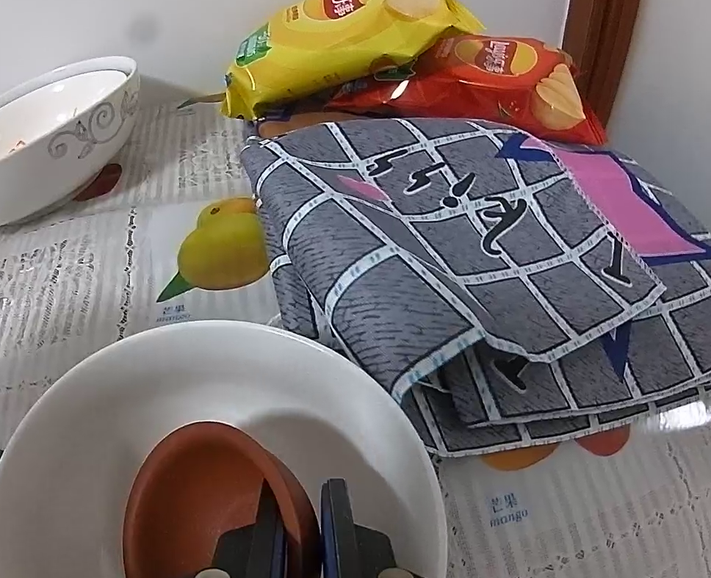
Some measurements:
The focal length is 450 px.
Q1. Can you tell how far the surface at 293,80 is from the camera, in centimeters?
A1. 28.7

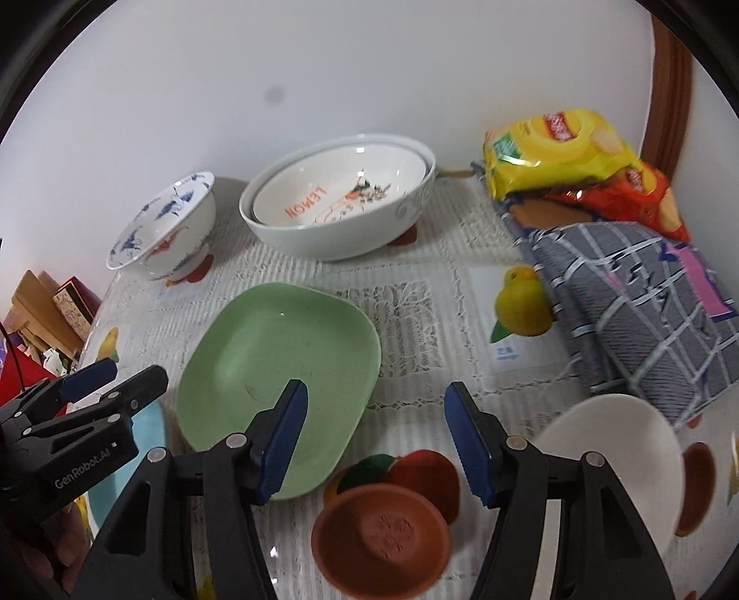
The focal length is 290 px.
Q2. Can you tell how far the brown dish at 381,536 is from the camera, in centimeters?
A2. 12.7

